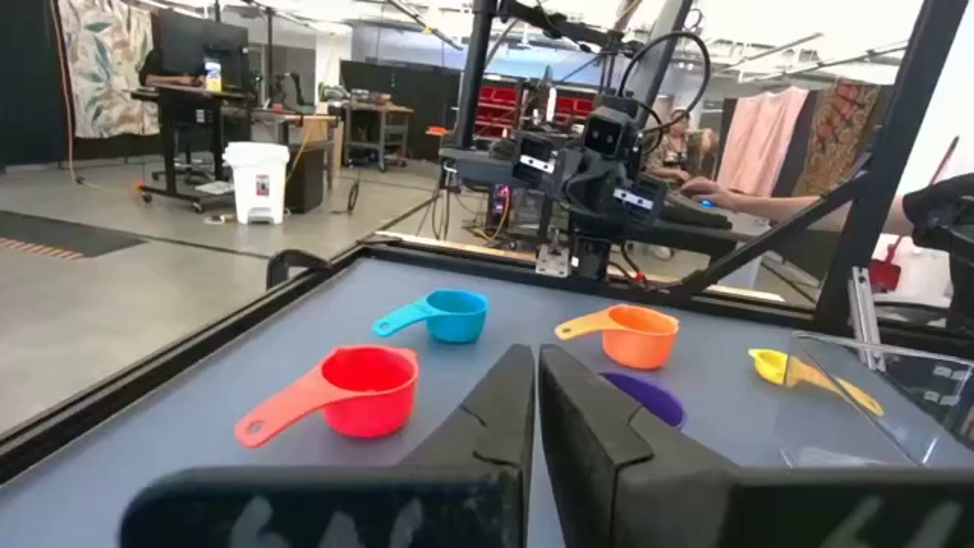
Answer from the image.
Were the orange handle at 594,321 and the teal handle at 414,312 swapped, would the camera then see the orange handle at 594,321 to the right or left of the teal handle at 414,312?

Left.

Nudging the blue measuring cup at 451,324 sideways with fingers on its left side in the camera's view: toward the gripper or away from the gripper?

Toward the gripper.

